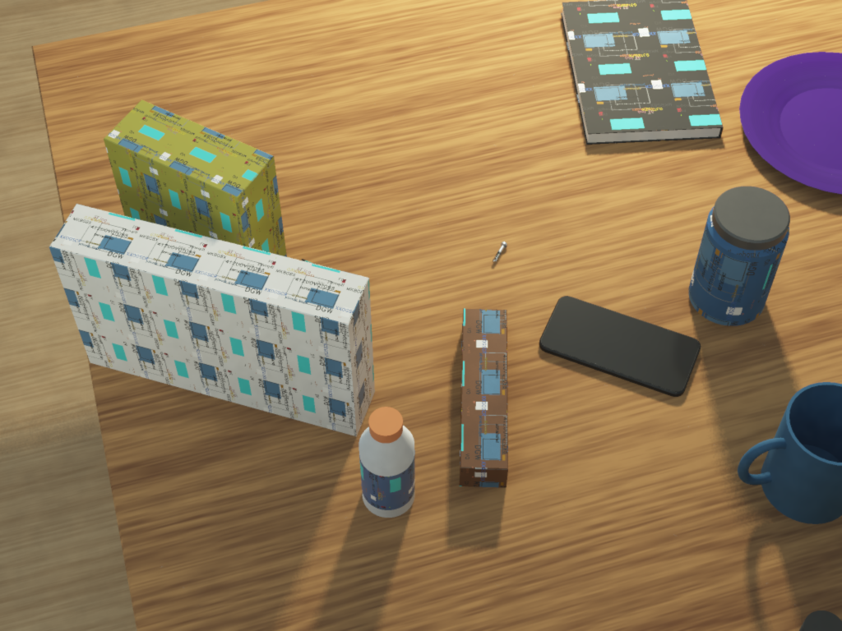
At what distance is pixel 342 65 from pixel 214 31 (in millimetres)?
176

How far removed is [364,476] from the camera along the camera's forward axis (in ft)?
3.932

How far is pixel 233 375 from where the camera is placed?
1275 millimetres

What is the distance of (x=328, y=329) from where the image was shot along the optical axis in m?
1.160

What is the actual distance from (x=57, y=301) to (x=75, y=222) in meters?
0.980

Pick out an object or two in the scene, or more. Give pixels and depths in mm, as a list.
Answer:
- phone (620, 346): 1351 mm
- box (483, 399): 1278 mm

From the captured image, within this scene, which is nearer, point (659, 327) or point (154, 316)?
point (154, 316)

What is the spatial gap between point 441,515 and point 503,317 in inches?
8.69

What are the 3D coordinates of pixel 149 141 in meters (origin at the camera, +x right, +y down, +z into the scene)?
(-0.260, -0.166, 1.249)

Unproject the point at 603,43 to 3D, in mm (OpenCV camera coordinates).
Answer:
(225, -337, 1613)

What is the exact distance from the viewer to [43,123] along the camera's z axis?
2.397m

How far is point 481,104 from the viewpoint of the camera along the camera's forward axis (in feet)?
5.164

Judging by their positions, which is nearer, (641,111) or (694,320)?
(694,320)

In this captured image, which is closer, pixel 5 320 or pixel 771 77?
pixel 771 77

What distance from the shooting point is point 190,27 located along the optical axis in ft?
5.435

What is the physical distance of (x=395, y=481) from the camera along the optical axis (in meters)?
1.187

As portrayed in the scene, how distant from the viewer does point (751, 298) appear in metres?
1.334

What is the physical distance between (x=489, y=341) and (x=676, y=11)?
0.584 m
